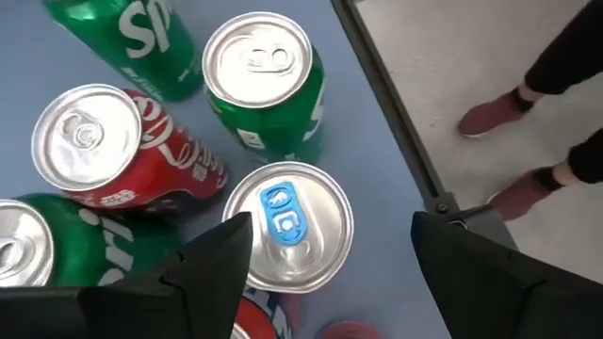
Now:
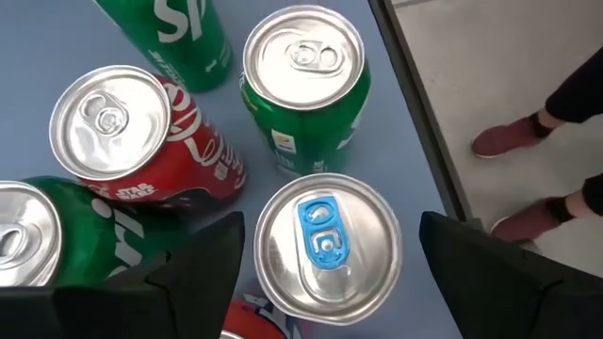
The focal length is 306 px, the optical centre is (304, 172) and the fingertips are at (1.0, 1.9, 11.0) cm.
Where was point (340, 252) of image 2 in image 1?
[299, 230]
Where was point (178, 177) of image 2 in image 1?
[156, 181]
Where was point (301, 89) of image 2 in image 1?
[259, 89]
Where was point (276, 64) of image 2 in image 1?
[233, 69]
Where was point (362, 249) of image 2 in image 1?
[319, 225]
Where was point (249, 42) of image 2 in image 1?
[207, 51]
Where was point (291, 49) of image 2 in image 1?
[245, 53]
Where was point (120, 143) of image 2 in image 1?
[98, 155]
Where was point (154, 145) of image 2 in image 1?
[129, 154]
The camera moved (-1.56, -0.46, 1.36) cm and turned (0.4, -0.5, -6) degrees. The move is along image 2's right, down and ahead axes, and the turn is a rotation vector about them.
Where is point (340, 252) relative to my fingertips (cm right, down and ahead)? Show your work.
Match in image 1: (299, 230)
Lens distortion: small
With the camera's turn undone = (299, 230) rotated by (-0.4, 0.5, 6) degrees = (296, 231)
Parallax in x = 296 - 340 = -44 px
Pixels from centre = 296 - 304 = -8 px
Depth = (focal length × move right - pixels from centre × move ahead) / parallax = (306 × (-1.56) - (-8) × 1.36) / (-44) = (-477.36 - (-10.88)) / (-44) = -466.48 / (-44) = 10.6 cm
Right of the camera = (x - centre x) × depth / focal length = (340 - 304) × 10.6 / 306 = 1.2 cm
Down from the camera = (y - centre y) × depth / focal length = (252 - 172) × 10.6 / 306 = 2.8 cm
From the fingertips = (right, down, depth) - fingertips = (1.2, 2.8, 10.6) - (1.0, 1.9, 11.0) = (0.2, 0.9, -0.4) cm
Is that point where the fingertips would close? yes
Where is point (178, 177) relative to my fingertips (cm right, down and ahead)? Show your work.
Match in image 1: (156, 181)
Lens distortion: small
With the camera's turn undone = (156, 181) rotated by (-0.4, 0.5, 6) degrees = (159, 168)
Parallax in x = 159 - 178 = -19 px
Pixels from centre = 159 - 304 = -145 px
Depth = (focal length × move right - pixels from centre × move ahead) / parallax = (306 × (-1.56) - (-145) × 1.36) / (-19) = (-477.36 - (-197.2)) / (-19) = -280.16 / (-19) = 14.7 cm
Right of the camera = (x - centre x) × depth / focal length = (178 - 304) × 14.7 / 306 = -6.1 cm
Down from the camera = (y - centre y) × depth / focal length = (177 - 172) × 14.7 / 306 = 0.2 cm
From the fingertips = (right, down, depth) - fingertips = (-6.1, 0.2, 14.7) - (1.0, 1.9, 11.0) = (-7.1, -1.7, 3.7) cm
Is that point where the fingertips would close? no
